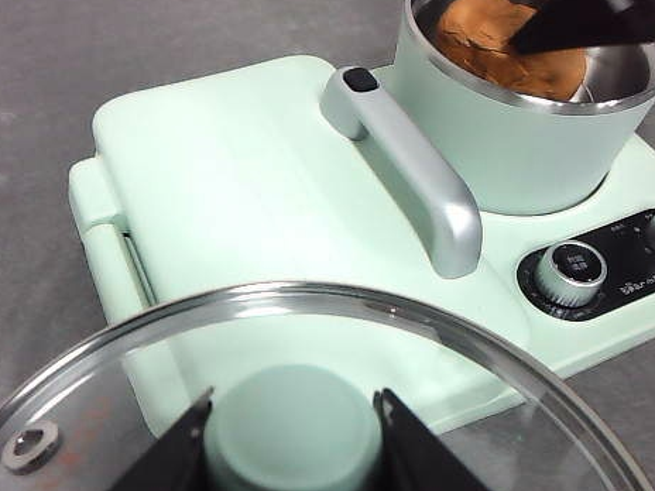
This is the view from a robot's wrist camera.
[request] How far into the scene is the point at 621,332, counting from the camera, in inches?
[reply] 14.1 in
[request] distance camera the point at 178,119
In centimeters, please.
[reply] 39.2 cm
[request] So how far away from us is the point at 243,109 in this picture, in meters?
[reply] 0.403 m
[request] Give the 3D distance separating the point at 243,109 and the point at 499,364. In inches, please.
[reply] 10.7 in
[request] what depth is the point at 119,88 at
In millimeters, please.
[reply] 540 mm
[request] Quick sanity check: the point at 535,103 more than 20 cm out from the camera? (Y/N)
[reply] Y
